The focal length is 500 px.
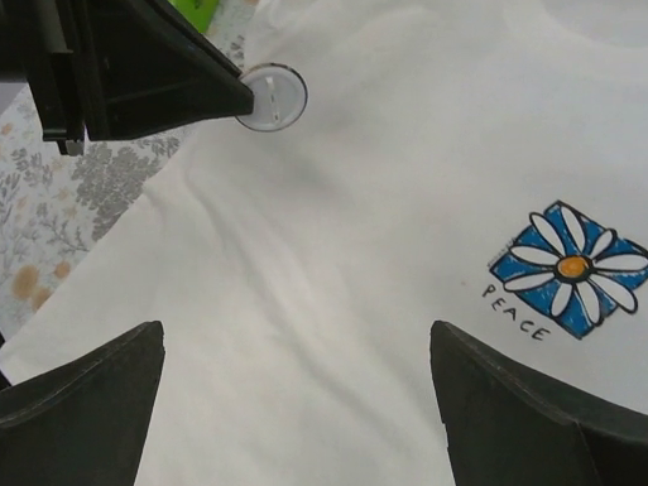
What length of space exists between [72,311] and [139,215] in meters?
0.116

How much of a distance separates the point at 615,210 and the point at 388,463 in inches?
8.75

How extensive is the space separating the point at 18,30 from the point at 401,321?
277 millimetres

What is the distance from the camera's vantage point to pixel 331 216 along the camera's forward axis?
0.406 metres

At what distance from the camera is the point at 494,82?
394 mm

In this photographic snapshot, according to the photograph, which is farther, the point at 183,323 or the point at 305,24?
the point at 305,24

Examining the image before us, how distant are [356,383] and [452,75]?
0.255 m

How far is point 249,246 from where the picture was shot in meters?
0.424

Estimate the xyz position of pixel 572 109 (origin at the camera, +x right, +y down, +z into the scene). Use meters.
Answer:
(0.176, -0.095, 0.364)

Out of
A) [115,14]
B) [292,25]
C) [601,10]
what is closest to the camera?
[115,14]

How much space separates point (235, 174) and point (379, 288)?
0.179 m

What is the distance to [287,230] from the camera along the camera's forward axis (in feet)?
1.366

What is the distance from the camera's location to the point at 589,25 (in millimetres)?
382

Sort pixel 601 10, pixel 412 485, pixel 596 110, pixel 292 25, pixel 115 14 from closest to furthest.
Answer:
pixel 115 14
pixel 412 485
pixel 596 110
pixel 601 10
pixel 292 25

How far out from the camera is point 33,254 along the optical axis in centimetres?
53.3

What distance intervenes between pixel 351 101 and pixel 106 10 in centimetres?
26.0

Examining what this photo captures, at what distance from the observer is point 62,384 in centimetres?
9.0

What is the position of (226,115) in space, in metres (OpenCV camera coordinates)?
(-0.053, -0.069, 0.272)

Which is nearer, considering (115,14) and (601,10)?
(115,14)

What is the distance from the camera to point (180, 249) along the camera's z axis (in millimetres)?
451

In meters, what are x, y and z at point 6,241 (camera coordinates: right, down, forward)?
(-0.370, -0.002, 0.559)

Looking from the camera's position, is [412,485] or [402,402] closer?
[412,485]

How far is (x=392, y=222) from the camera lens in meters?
0.384
